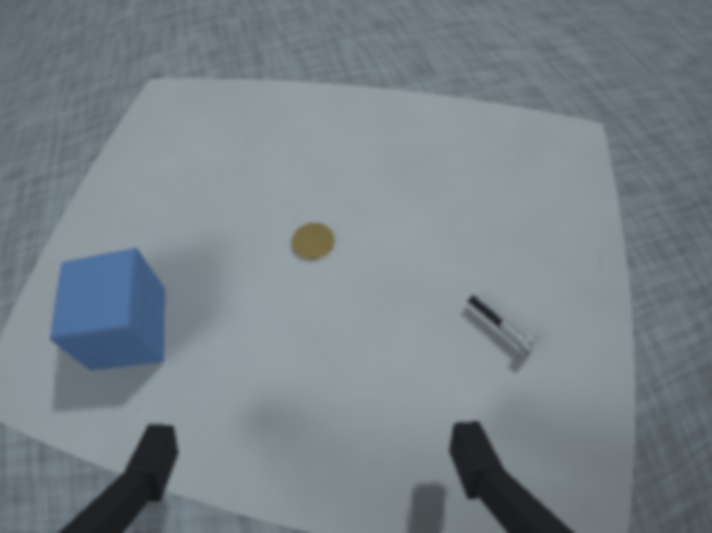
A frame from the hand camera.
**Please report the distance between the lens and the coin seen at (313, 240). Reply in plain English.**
It's about 24.5 centimetres away.

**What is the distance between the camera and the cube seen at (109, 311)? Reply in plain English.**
That's 18.3 centimetres.

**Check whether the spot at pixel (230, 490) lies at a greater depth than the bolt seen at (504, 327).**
no

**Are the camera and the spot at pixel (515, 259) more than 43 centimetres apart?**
no

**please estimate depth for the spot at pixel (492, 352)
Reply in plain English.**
The spot at pixel (492, 352) sits about 21.3 centimetres away.

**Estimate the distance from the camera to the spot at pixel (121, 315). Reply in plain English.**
Depth: 18.2 centimetres.

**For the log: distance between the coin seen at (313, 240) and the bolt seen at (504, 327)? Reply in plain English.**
About 10.2 centimetres.

